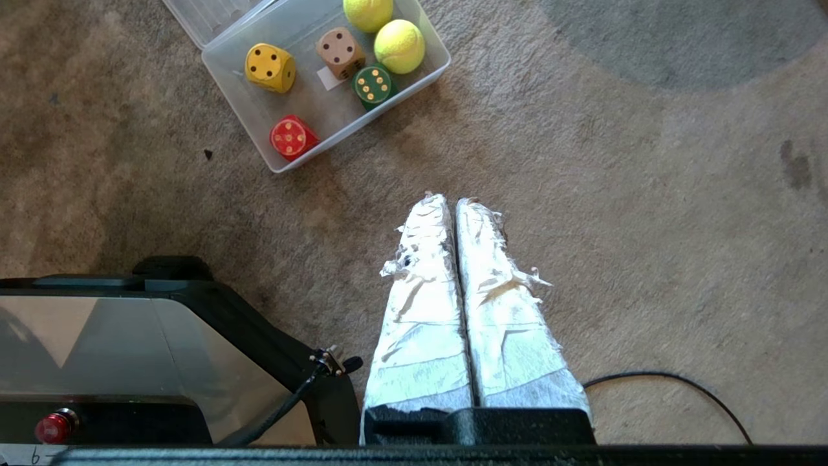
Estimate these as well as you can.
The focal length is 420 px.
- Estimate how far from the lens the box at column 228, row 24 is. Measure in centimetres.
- 58.8 centimetres
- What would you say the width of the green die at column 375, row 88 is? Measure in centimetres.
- 4.9 centimetres
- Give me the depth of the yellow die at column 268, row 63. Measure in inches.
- 21.2 inches
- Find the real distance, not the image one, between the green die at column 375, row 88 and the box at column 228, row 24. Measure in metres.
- 0.245 metres
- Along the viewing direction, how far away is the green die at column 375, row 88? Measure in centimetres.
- 54.2 centimetres
